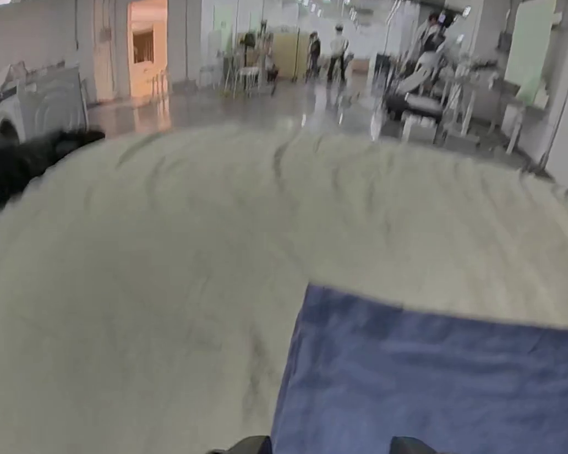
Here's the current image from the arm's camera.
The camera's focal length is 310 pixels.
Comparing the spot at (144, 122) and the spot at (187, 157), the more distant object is the spot at (144, 122).
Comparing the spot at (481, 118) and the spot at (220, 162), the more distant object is the spot at (481, 118).
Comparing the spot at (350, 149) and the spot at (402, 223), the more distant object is the spot at (350, 149).
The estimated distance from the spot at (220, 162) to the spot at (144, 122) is 408.1 cm.
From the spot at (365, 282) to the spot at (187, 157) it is 53.6 cm.
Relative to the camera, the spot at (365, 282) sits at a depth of 32.6 cm.
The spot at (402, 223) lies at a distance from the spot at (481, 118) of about 520.5 cm.
